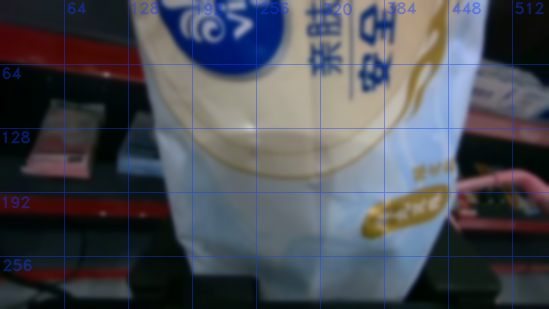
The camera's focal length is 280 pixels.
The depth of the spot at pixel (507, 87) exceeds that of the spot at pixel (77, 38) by 163 mm.
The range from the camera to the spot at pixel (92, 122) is 691 mm.
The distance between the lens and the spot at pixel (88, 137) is 666 mm.
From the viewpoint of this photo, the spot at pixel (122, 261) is 921 mm away.
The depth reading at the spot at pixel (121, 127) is 728 mm.
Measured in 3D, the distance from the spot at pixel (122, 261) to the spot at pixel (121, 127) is 467 mm.
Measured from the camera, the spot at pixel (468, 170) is 1044 mm away.
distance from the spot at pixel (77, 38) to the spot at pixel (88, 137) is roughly 403 mm
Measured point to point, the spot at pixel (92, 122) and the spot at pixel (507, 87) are 868 mm apart.
